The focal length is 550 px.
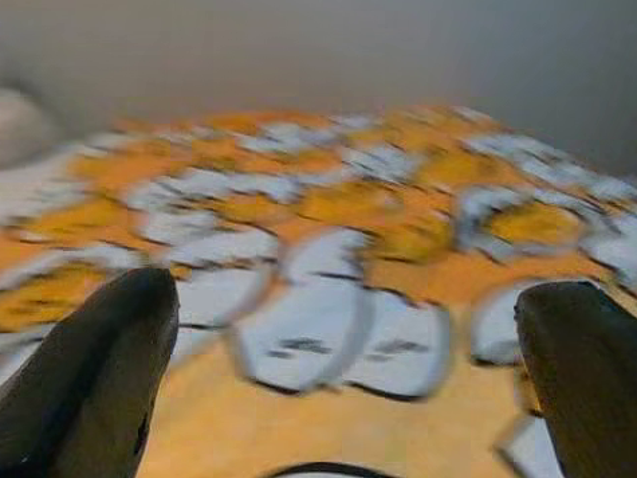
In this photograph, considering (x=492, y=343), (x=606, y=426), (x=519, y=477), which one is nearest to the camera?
(x=606, y=426)

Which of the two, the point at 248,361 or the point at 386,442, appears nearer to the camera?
the point at 386,442

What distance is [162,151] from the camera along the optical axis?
955mm

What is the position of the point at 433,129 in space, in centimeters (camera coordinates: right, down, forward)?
(20.2, -19.1, 97.1)

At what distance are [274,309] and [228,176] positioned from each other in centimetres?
40.4

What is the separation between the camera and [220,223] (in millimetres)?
666

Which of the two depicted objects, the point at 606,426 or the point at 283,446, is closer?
the point at 606,426

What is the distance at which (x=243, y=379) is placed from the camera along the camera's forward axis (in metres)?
0.382

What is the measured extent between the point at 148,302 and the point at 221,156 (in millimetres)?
844

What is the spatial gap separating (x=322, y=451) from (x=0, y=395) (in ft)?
0.900

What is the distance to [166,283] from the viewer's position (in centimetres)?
10.0

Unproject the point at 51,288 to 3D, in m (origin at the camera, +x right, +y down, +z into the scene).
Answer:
(-0.268, 0.050, 0.541)

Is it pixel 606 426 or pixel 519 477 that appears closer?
pixel 606 426

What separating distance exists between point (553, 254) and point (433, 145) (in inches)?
15.92

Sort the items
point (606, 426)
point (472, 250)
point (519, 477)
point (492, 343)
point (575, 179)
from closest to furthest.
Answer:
point (606, 426) < point (519, 477) < point (492, 343) < point (472, 250) < point (575, 179)

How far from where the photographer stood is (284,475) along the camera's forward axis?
29.7 centimetres

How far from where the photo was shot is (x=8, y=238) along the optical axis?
67.3cm

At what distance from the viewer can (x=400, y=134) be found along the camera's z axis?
96.5 centimetres

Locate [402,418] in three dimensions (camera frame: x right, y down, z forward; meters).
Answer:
(0.052, 0.110, 0.335)

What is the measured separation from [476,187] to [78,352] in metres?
0.676

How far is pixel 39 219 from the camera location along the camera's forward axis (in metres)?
0.726

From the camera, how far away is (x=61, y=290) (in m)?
0.534

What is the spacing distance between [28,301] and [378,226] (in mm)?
366
